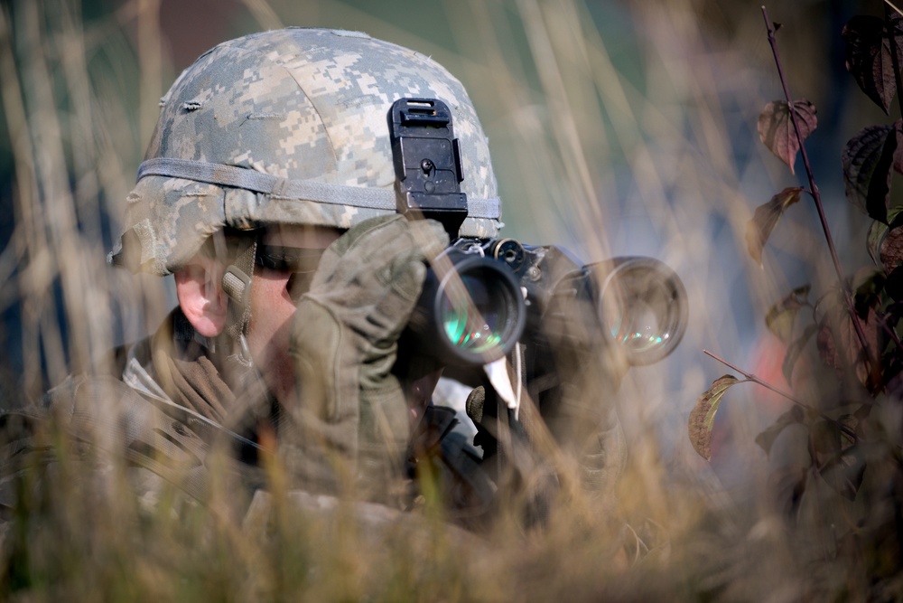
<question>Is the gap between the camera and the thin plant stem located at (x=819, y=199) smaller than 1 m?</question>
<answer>Yep.</answer>
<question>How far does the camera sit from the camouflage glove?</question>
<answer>About 0.784 m.</answer>
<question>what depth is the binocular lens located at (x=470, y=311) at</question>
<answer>Estimated at 0.773 m.</answer>
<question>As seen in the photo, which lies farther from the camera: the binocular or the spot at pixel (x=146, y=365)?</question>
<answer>The spot at pixel (x=146, y=365) is farther.</answer>
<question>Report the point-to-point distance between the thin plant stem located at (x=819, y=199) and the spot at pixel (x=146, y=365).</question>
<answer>Approximately 0.485 m.</answer>
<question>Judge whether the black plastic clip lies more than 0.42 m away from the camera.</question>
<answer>Yep.</answer>
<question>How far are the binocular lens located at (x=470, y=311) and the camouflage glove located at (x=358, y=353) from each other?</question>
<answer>I'd say 0.073 m.</answer>
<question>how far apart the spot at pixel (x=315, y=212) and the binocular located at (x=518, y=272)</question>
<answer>Somewhere around 0.166 m.</answer>
